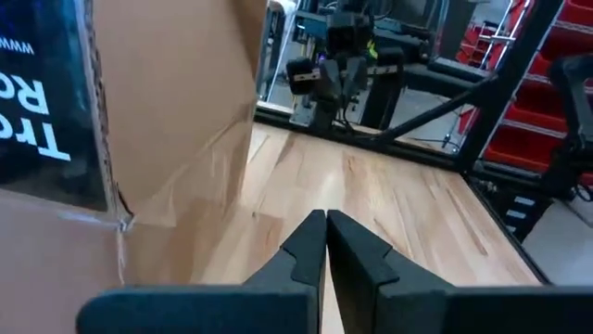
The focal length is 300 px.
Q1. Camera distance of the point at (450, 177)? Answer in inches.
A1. 24.1 inches

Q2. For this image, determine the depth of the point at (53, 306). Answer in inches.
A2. 6.5 inches

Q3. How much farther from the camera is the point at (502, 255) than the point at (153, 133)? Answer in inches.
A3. 10.6 inches

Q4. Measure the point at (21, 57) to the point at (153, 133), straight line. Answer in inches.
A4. 2.2 inches

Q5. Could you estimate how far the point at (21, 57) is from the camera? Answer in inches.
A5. 4.3 inches

